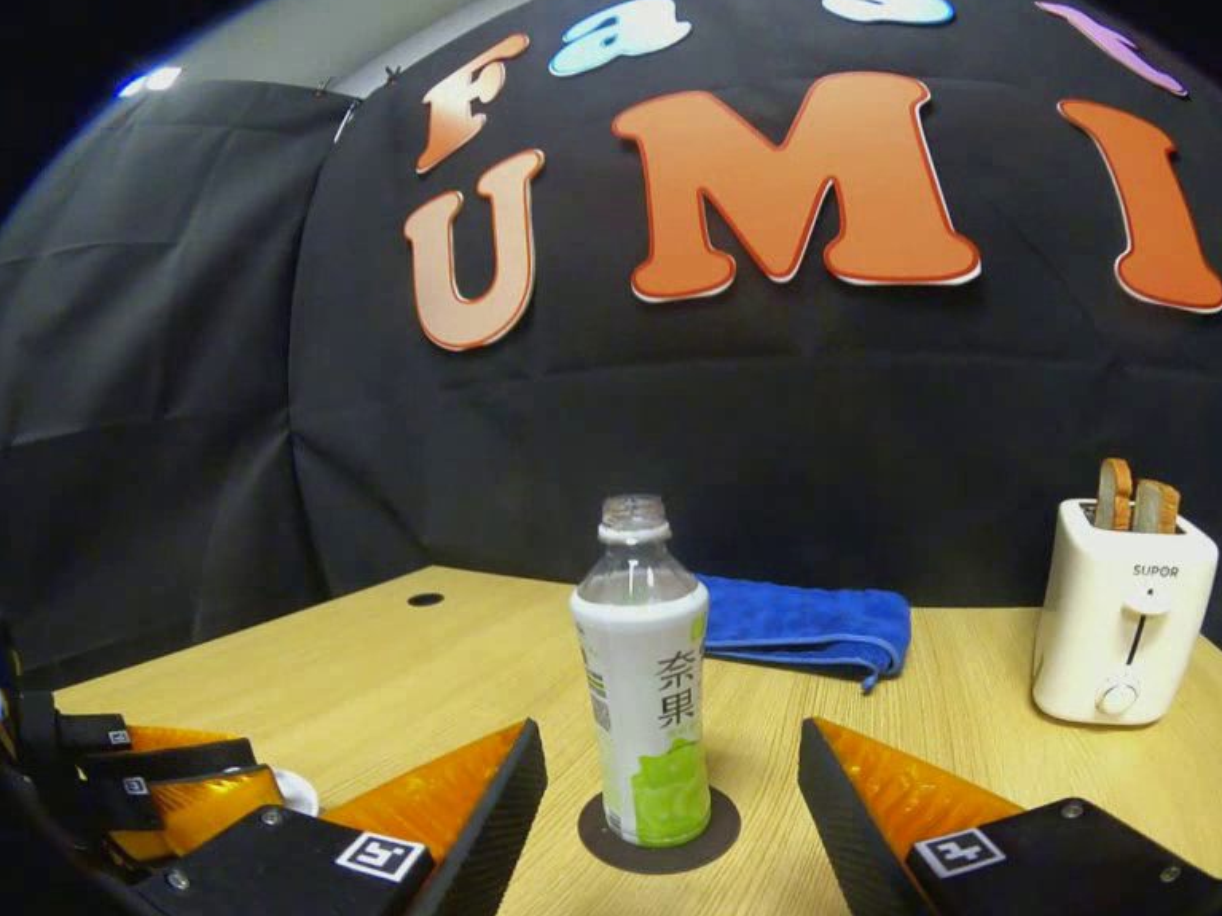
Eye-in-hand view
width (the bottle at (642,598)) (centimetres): 4.6
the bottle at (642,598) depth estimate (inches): 7.5
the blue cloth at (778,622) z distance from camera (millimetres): 456
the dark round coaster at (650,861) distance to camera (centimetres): 21.1
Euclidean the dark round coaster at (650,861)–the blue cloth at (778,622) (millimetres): 285
